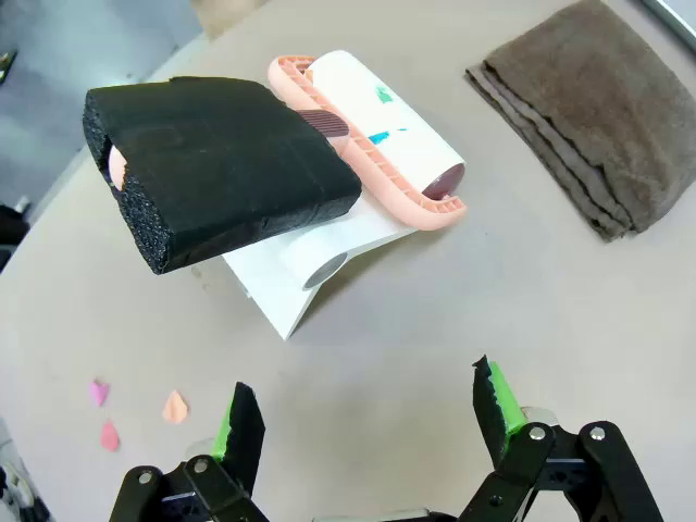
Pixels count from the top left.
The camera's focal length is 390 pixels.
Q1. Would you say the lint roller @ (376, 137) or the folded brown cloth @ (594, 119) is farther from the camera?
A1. The folded brown cloth, I'd say.

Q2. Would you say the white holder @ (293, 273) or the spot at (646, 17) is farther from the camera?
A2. The spot at (646, 17), I'd say.

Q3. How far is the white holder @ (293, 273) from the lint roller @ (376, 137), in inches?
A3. The distance is about 3.2 in.

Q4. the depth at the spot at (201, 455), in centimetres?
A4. 9.4 cm, roughly.

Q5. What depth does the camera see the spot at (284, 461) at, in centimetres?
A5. I'd say 23.7 cm.

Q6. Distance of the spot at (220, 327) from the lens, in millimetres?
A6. Somewhere near 251 mm.

